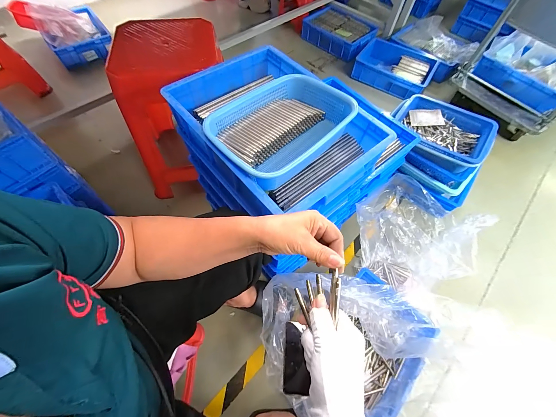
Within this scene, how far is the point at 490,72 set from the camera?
1103 mm

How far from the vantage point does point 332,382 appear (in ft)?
0.791

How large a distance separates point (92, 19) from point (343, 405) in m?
1.917

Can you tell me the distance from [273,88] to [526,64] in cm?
137.0

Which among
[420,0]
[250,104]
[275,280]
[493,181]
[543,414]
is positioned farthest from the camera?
[420,0]

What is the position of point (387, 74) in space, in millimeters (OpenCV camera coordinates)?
(586, -718, 1278)

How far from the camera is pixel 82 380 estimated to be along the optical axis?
7.50 inches

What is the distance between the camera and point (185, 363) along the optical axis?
1.700 ft

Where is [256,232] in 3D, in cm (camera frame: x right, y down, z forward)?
(-2.7, 3.1, 30.4)

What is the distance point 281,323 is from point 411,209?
654 millimetres

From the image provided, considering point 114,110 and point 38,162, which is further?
point 114,110

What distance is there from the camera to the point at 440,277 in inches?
23.27

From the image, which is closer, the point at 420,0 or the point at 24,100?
the point at 24,100

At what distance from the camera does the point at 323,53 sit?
1.461 meters

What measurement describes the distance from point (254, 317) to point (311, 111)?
2.049 feet

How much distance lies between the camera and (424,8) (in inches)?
67.65

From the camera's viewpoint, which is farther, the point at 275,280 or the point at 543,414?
the point at 543,414

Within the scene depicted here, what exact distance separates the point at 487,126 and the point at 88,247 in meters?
1.127

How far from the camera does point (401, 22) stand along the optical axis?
151.7 cm

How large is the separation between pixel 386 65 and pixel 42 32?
1823mm

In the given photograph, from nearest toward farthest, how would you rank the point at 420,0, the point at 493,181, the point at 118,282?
1. the point at 118,282
2. the point at 493,181
3. the point at 420,0

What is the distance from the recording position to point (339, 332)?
274mm

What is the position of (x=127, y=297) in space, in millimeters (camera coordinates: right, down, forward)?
(-230, 137, 364)
